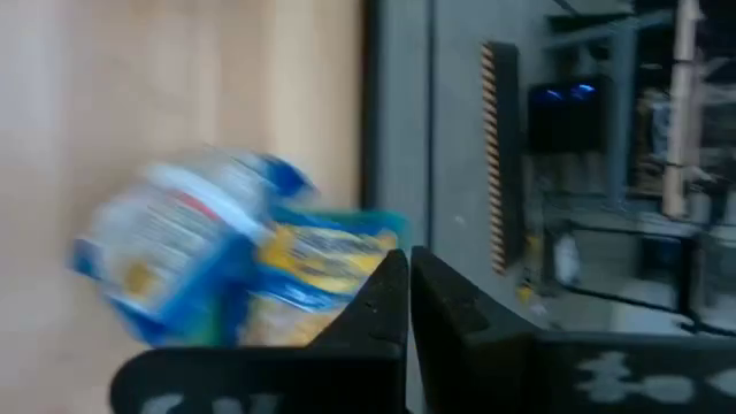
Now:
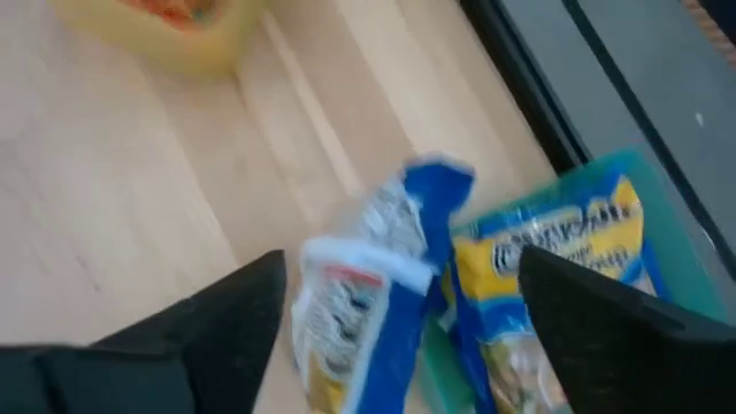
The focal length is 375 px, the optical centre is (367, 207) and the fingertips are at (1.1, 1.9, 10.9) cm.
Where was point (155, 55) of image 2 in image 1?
out of view
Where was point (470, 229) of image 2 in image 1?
[277, 214]
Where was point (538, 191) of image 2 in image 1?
[335, 213]
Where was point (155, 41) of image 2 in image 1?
out of view
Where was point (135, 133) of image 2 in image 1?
out of view
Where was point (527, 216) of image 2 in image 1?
[320, 225]
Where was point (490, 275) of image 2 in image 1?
[283, 251]
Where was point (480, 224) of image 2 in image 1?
[286, 215]
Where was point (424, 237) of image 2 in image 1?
[265, 207]
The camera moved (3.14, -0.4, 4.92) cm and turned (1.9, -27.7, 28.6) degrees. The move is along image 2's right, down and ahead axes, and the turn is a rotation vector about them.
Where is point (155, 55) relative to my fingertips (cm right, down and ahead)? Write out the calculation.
Match in image 1: out of view, so can't triangulate
Depth by eye ≈ 23.9 cm
Right of the camera ≈ -13.7 cm
Down from the camera ≈ -9.8 cm
Offset = (right, down, depth) - fingertips = (-13.7, -9.8, 23.9) - (1.1, 1.9, 10.9) = (-14.8, -11.7, 13.0) cm
Would closing now pinch that exact spot? no
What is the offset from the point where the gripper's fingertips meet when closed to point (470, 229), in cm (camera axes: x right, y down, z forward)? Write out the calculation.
Match in image 1: (277, 214)
Lens distortion: small
Corrected for the turn = (277, 214) rotated by (-1.9, 27.7, -28.6) degrees = (472, 223)
Shift in y = 223 - 229 = -6 px, too small to triangulate
Depth by eye ≈ 20.8 cm
Right of the camera = (x - centre x) × depth / focal length = (470 - 367) × 20.8 / 375 = 5.7 cm
Down from the camera = (y - centre y) × depth / focal length = (229 - 207) × 20.8 / 375 = 1.2 cm
Offset = (right, down, depth) - fingertips = (5.7, 1.2, 20.8) - (1.1, 1.9, 10.9) = (4.6, -0.7, 9.9) cm
Would closing now pinch that exact spot? no
